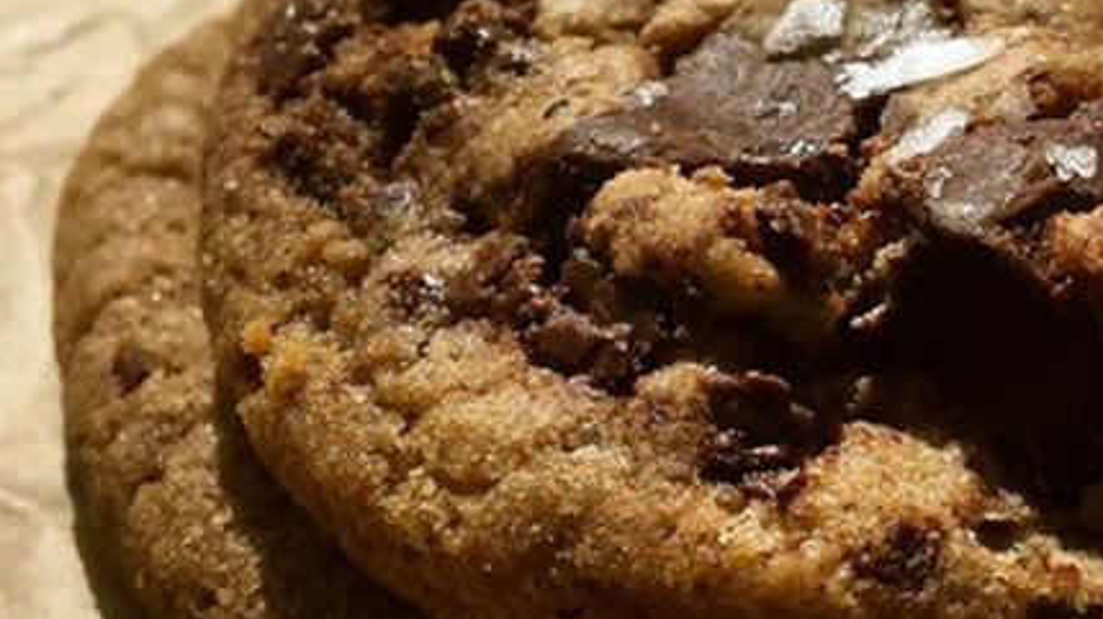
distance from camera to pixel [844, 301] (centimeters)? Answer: 19.0 centimeters.
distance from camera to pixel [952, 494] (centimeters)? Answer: 18.3 centimeters.
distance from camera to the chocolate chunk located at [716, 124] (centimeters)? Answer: 19.9 centimeters.
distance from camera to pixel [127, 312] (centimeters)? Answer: 22.0 centimeters.
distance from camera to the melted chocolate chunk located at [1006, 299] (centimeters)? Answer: 18.7 centimeters.
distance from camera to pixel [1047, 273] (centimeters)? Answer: 18.6 centimeters.
